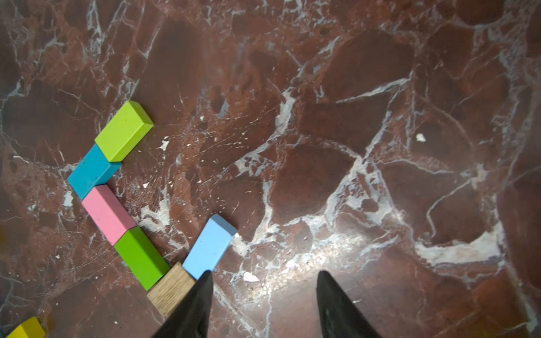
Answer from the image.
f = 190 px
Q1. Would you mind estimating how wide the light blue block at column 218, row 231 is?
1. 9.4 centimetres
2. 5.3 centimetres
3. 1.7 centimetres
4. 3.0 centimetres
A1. 4

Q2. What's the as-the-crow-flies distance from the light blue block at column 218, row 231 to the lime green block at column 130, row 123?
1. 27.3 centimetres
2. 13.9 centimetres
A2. 2

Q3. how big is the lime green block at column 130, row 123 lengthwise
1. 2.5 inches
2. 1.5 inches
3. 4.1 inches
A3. 1

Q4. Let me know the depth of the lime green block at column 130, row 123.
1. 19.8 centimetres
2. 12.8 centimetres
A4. 1

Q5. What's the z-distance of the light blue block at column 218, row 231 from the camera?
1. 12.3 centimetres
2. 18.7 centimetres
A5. 2

